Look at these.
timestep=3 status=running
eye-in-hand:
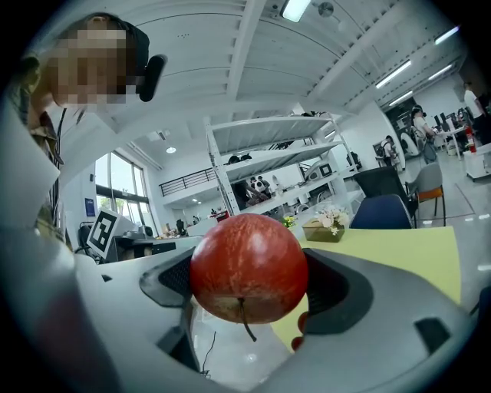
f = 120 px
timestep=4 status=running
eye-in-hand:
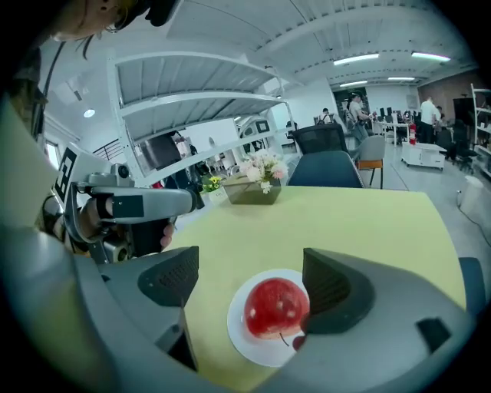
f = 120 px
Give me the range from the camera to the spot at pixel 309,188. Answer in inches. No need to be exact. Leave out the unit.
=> 16
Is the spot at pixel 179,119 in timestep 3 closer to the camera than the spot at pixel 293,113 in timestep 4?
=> yes
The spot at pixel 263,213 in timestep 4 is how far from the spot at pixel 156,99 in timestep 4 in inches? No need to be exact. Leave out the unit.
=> 34
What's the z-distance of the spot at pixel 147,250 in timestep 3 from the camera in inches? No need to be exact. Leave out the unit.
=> 4
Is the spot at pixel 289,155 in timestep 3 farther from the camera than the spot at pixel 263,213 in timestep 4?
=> yes
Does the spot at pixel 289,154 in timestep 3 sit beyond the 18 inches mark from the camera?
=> yes
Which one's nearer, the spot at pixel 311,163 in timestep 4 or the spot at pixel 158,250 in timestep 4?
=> spot at pixel 158,250 in timestep 4
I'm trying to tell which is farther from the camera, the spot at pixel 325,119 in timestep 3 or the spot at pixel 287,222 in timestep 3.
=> spot at pixel 325,119 in timestep 3
